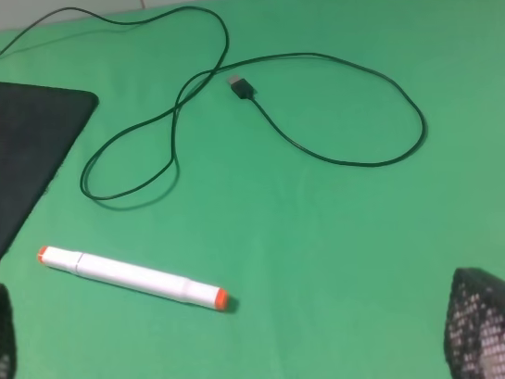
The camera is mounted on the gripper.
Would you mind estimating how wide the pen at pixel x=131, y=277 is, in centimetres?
around 1.8 cm
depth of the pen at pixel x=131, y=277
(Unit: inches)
around 16.2 in
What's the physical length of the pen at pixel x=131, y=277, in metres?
around 0.155 m
